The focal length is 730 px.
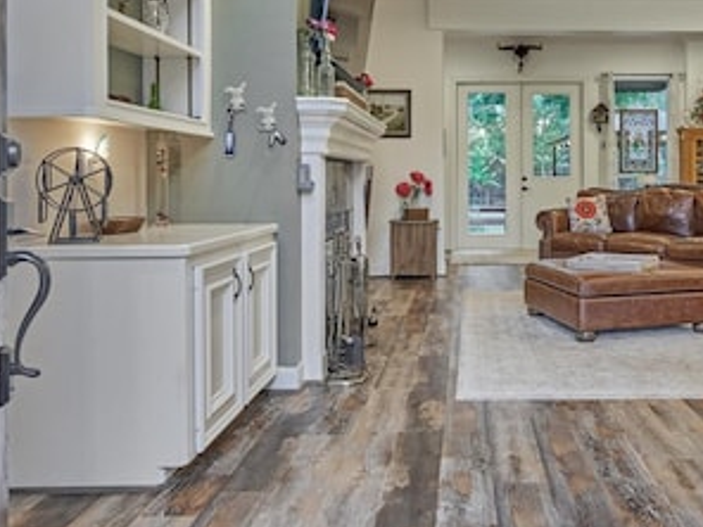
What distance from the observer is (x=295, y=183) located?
341cm

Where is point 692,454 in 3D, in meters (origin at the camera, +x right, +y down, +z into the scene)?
(1.19, 0.67, 2.47)

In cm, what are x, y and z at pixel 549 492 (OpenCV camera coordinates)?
(62, 70, 227)

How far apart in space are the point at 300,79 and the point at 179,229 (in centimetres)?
90

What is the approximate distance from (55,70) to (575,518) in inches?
81.0

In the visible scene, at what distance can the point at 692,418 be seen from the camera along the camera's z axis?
111 inches

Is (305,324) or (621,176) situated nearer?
(305,324)

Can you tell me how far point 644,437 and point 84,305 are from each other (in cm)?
197

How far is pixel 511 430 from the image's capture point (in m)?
2.82

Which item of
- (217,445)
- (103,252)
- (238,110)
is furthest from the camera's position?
(238,110)

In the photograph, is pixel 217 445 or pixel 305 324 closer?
pixel 217 445

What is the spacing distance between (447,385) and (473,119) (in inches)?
235

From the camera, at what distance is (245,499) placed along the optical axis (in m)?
2.39

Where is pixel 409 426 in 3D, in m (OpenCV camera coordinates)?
(0.24, 0.63, 2.95)

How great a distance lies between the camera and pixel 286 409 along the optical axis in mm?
3242

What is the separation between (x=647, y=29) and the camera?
22.8ft

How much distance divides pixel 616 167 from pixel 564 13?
2.22 meters

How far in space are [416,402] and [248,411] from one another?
27.5 inches

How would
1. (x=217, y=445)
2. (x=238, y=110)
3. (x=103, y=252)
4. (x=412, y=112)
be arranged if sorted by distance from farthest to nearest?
1. (x=412, y=112)
2. (x=238, y=110)
3. (x=217, y=445)
4. (x=103, y=252)

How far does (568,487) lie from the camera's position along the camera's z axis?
7.51ft

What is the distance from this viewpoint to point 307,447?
2793 millimetres

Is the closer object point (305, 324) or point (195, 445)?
point (195, 445)

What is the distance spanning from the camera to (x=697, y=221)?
6.06 meters
